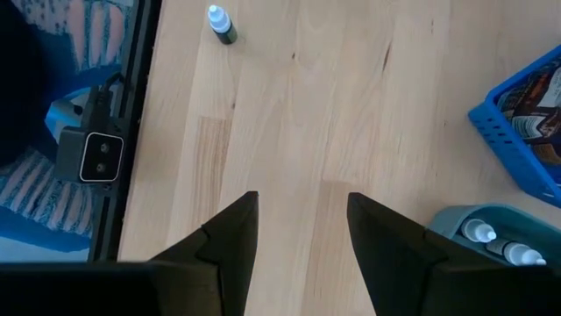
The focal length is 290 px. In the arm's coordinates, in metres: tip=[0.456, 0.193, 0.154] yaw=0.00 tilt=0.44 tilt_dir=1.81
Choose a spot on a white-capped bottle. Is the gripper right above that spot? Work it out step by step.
White-capped bottle: at (478, 231)
Spot straight below the gripper: (309, 187)
Gap right in the image ≈ 0.129 m
Gap up in the image ≈ -0.031 m
Image right, in the arm's axes = (cos(yaw), sin(yaw)) = (cos(0.00), sin(0.00)) = (1.000, 0.000)
Image up, in the arm's axes = (-sin(yaw), cos(yaw)) = (0.000, 1.000)
Move = gap right * image right + gap up * image up = 0.129 * (1.000, 0.000) + (-0.031) * (0.000, 1.000) = (0.129, -0.031) m
New position = tip + move = (0.456, 0.193) + (0.129, -0.031) = (0.585, 0.162) m
Distance to move = sqrt(0.129^2 + (-0.031)^2) = 0.133 m
Lined up (within 0.02 m)? 0.133 >= 0.02, so no
